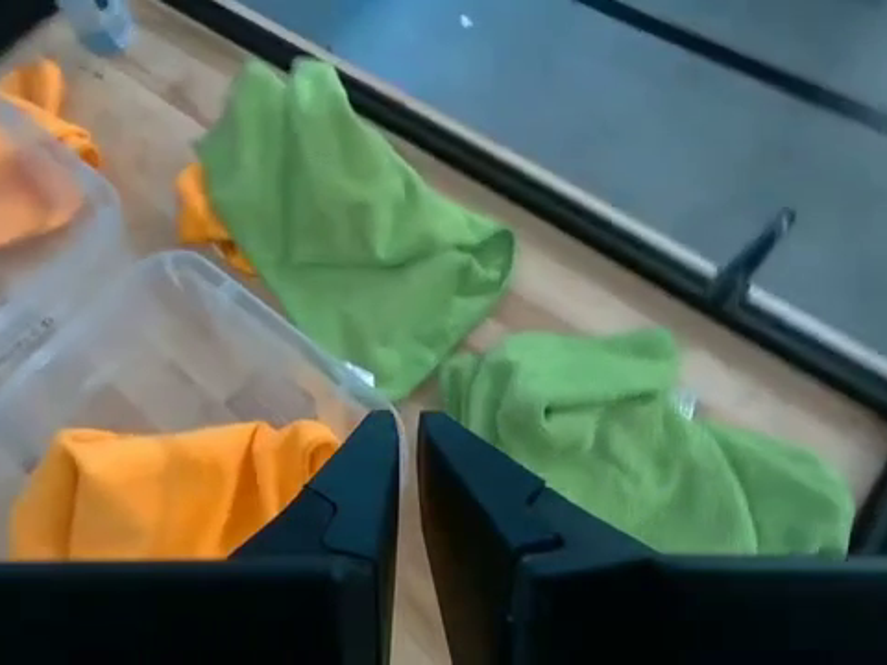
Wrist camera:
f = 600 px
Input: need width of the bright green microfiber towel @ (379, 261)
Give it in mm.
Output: around 140 millimeters
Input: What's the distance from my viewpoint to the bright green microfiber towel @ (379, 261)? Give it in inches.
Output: around 18.0 inches
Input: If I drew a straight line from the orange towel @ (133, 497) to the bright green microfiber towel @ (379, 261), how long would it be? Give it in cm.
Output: around 23.9 centimeters
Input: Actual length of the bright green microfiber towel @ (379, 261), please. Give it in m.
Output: around 0.248 meters
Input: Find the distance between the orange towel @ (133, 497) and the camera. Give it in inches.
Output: around 12.9 inches
